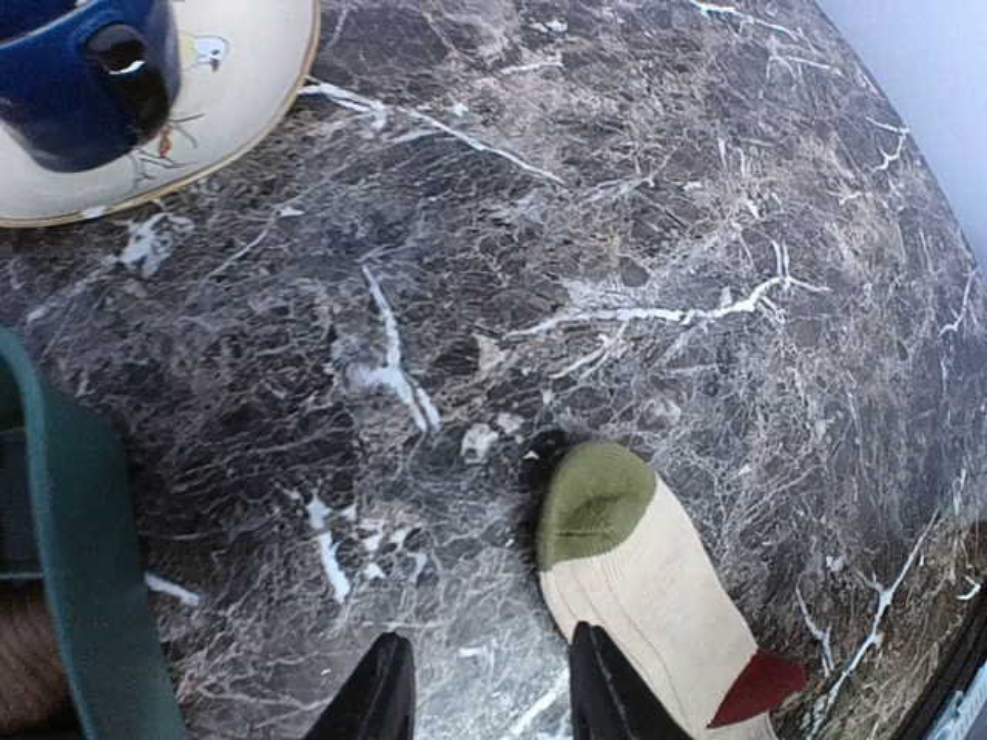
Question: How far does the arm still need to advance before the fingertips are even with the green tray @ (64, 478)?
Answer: 0.02 m.

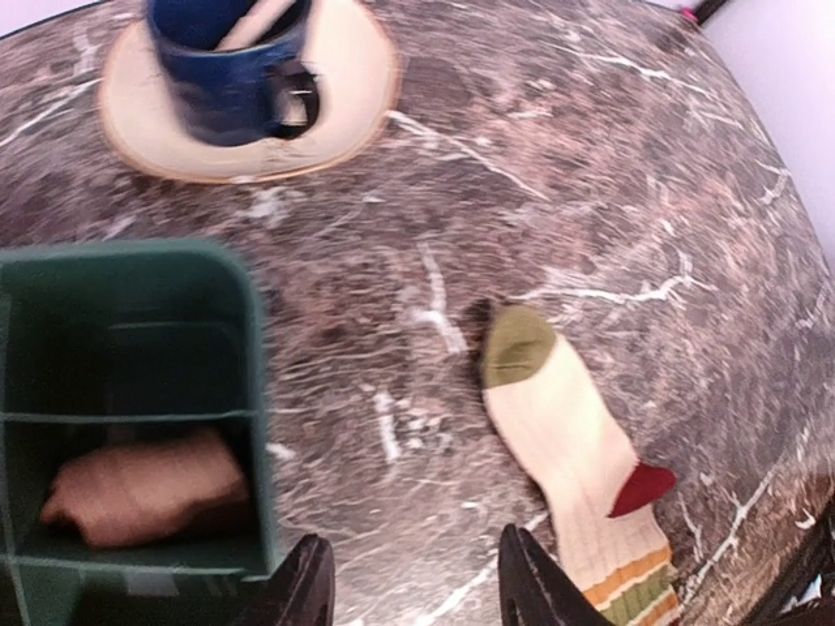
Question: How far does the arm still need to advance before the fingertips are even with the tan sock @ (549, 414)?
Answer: 0.15 m.

